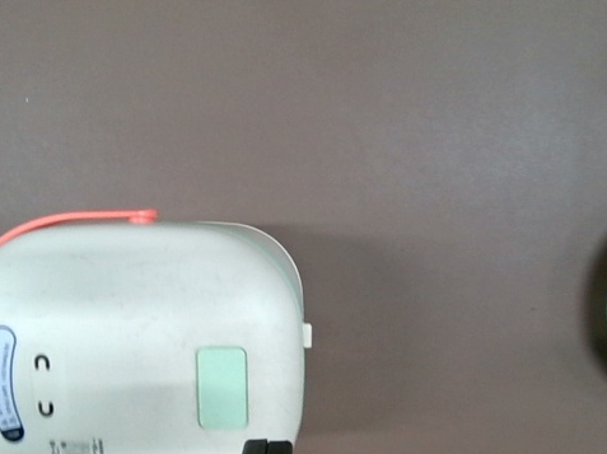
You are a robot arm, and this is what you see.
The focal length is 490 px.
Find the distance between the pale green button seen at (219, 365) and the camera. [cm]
The pale green button seen at (219, 365) sits about 24.9 cm away.
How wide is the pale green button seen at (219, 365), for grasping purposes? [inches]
roughly 1.0 in
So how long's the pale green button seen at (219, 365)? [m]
Approximately 0.043 m.
